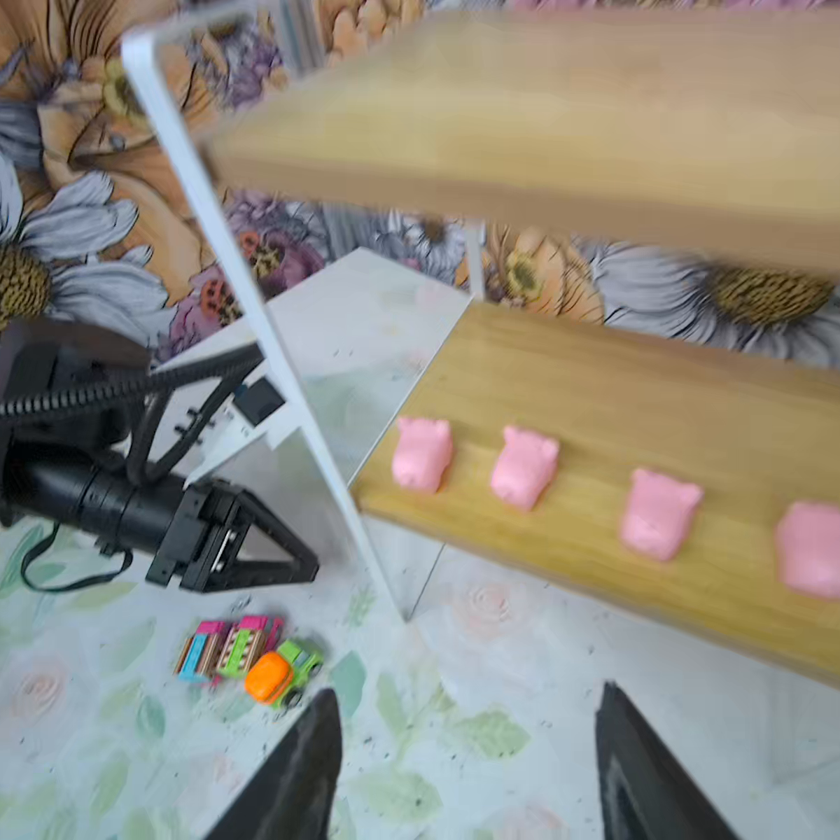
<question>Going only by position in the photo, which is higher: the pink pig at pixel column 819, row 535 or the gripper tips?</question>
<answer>the pink pig at pixel column 819, row 535</answer>
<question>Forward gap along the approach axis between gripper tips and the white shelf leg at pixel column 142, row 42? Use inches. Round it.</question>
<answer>4</answer>
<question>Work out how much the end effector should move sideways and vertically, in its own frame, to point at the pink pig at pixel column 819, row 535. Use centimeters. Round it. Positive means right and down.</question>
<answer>(16, 4)</answer>
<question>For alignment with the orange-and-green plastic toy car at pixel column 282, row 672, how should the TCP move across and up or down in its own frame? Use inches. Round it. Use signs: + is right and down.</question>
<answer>(-5, 8)</answer>
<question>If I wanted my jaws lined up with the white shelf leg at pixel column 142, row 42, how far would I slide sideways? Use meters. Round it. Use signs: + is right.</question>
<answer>-0.08</answer>
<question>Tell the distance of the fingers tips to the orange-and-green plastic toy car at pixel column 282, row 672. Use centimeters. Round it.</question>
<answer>30</answer>
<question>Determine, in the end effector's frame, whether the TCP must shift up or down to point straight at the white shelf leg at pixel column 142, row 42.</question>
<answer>up</answer>
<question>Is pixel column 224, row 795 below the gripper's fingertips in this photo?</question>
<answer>yes</answer>
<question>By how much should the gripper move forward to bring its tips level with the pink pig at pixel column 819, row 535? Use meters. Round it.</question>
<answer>0.11</answer>
